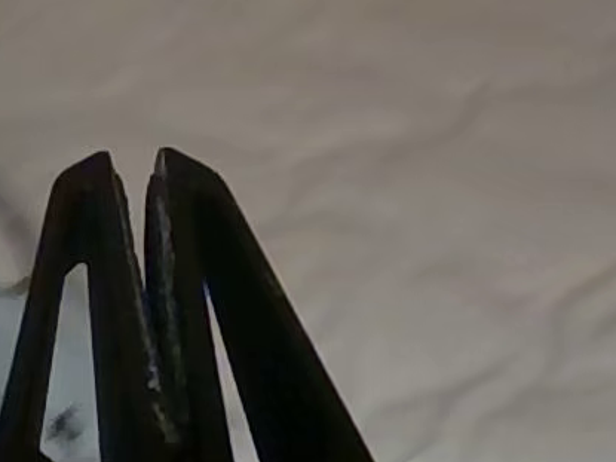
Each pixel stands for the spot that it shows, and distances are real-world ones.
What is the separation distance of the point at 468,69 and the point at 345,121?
0.168m

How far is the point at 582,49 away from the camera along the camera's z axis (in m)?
0.990

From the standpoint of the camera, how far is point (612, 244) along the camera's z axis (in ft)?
2.424

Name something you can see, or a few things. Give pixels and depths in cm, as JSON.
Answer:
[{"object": "bed", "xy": [606, 275], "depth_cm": 70.8}]

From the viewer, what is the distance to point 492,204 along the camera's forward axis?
755mm

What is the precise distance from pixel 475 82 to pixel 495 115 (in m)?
0.057

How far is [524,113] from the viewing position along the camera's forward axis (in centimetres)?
87.8

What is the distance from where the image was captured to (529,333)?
0.645m

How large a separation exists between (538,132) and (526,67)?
0.116 meters

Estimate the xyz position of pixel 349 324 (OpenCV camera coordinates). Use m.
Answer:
(0.022, 0.058, 0.618)

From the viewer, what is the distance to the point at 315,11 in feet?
3.204

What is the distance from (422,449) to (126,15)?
53.5 cm

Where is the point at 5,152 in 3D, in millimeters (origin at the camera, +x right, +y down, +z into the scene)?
(-228, -60, 695)

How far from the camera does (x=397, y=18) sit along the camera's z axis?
3.246 feet

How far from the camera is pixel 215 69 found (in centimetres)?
85.3
